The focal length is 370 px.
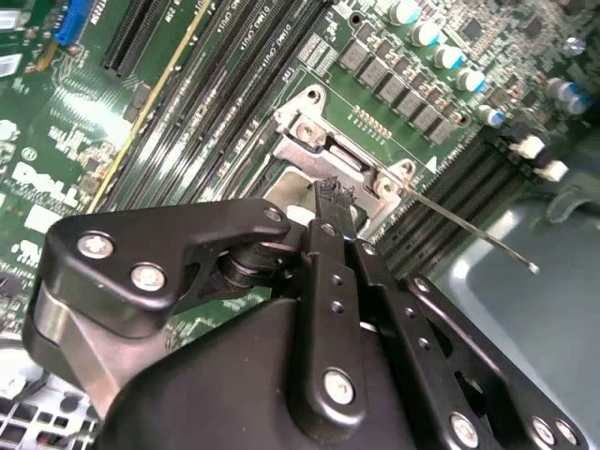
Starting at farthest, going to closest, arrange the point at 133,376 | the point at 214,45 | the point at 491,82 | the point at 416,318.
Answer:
the point at 491,82 → the point at 214,45 → the point at 416,318 → the point at 133,376

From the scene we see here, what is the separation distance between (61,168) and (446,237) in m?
0.186

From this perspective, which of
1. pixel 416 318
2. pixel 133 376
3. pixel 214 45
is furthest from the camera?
pixel 214 45

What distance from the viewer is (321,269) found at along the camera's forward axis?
9.7 centimetres

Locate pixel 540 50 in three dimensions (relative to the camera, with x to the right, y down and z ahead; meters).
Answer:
(0.102, -0.073, 0.155)

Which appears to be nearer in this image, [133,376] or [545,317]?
[133,376]

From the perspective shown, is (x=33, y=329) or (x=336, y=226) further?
(x=336, y=226)

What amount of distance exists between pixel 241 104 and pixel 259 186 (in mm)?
36

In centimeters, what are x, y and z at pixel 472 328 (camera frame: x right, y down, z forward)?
(5.3, 3.2, 11.2)

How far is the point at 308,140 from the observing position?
15.5 cm

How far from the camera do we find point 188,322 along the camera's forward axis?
0.675 ft

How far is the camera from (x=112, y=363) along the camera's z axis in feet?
0.208

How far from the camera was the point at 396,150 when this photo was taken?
0.170 metres

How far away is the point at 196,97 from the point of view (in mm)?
146

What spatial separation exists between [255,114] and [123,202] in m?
0.070

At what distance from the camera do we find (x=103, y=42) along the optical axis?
0.136 m

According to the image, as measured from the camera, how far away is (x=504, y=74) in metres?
0.158

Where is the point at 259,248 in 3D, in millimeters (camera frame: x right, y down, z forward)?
(-12, 8, 110)

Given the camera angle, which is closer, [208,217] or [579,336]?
[208,217]

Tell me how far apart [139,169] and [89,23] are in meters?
0.056

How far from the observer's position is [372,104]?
0.158 metres

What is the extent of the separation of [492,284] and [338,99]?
120mm

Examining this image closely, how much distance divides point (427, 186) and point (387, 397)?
126mm
